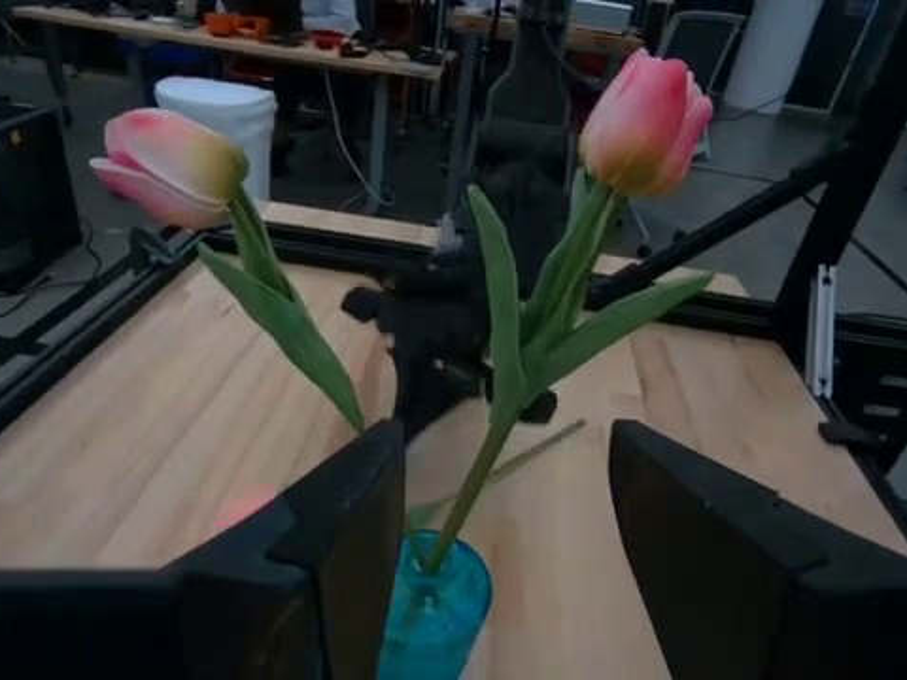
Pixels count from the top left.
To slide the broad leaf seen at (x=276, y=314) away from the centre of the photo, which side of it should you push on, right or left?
Right.
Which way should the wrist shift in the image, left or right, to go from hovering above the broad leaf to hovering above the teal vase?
Right.
